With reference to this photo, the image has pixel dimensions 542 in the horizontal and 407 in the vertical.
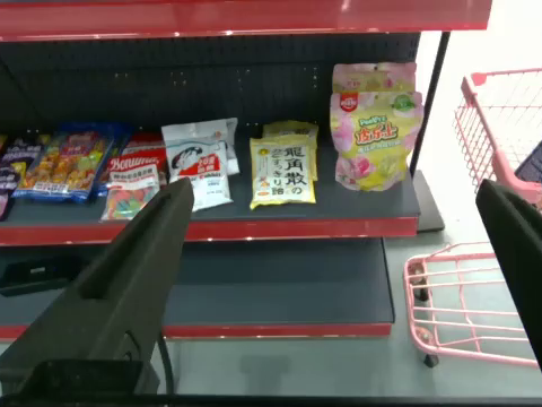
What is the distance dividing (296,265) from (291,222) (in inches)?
15.99

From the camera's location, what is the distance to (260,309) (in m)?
1.040

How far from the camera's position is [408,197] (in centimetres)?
73.8

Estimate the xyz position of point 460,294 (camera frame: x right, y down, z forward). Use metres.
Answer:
(0.596, 0.287, 1.115)

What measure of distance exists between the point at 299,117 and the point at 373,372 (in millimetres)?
720

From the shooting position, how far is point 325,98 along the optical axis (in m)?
0.849

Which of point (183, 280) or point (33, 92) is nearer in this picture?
point (33, 92)

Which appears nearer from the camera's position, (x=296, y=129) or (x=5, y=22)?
(x=5, y=22)

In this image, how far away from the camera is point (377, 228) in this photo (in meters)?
0.727

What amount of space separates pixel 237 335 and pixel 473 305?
0.728 metres

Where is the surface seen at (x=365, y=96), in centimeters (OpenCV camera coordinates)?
(17.3, -19.5, 66.4)

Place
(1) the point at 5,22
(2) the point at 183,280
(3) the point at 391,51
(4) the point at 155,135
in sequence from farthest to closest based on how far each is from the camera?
(2) the point at 183,280 → (4) the point at 155,135 → (3) the point at 391,51 → (1) the point at 5,22

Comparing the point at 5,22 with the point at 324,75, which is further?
the point at 324,75

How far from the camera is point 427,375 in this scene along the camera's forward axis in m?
0.983

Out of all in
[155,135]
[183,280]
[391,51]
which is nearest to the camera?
[391,51]

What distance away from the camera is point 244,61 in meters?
0.794

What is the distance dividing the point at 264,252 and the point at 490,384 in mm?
730

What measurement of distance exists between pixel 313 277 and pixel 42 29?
2.778 ft

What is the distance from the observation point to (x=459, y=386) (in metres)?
0.959

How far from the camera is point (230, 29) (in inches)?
16.66

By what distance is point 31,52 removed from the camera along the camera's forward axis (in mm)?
812

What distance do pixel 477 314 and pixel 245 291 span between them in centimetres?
70.4

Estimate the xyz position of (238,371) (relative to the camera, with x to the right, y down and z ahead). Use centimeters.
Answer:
(-8.8, 46.9, 104.4)
